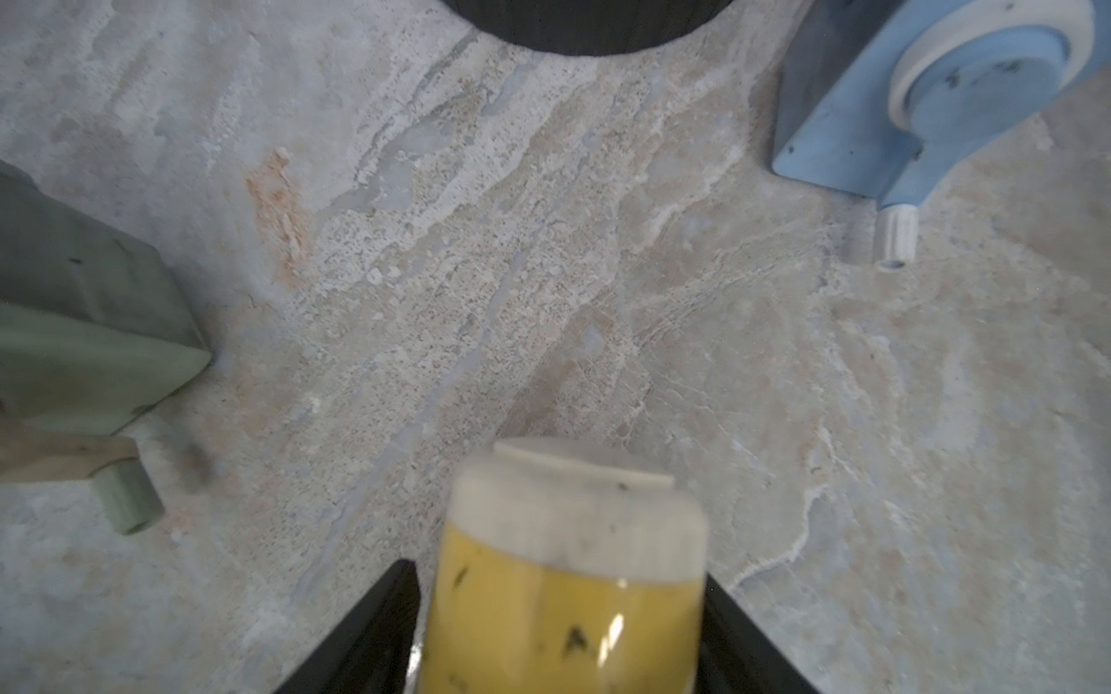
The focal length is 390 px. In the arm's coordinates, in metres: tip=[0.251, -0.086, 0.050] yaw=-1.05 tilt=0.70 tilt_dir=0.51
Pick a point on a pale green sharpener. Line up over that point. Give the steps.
Pale green sharpener: at (91, 336)
Going straight down, the gripper lands at: (548, 572)
Error right in the picture ≈ -0.120 m
Error up in the picture ≈ 0.055 m
Picture right, in the arm's axes = (cos(yaw), sin(yaw)) = (cos(-1.05), sin(-1.05)) = (0.498, -0.867)
Picture up, in the arm's axes = (-sin(yaw), cos(yaw)) = (0.867, 0.498)
Move = error right × picture right + error up × picture up = -0.120 × (0.498, -0.867) + 0.055 × (0.867, 0.498) = (-0.012, 0.131) m
Target = tip + move = (0.251, -0.086) + (-0.012, 0.131) = (0.239, 0.045) m
Distance to move = √((-0.012)² + 0.131²) = 0.132 m
Already lined up (within 0.02 m)? 0.132 ≥ 0.02, so no
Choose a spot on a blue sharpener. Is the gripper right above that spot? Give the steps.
Blue sharpener: at (932, 102)
Going straight down, the gripper lands at: (548, 572)
Error right in the picture ≈ 0.100 m
Error up in the picture ≈ 0.110 m
Picture right, in the arm's axes = (cos(yaw), sin(yaw)) = (cos(-1.05), sin(-1.05)) = (0.498, -0.867)
Picture up, in the arm's axes = (-sin(yaw), cos(yaw)) = (0.867, 0.498)
Move = error right × picture right + error up × picture up = 0.100 × (0.498, -0.867) + 0.110 × (0.867, 0.498) = (0.145, -0.032) m
Target = tip + move = (0.251, -0.086) + (0.145, -0.032) = (0.396, -0.118) m
Distance to move = √(0.145² + (-0.032)²) = 0.148 m
Lined up (within 0.02 m)? 0.148 ≥ 0.02, so no
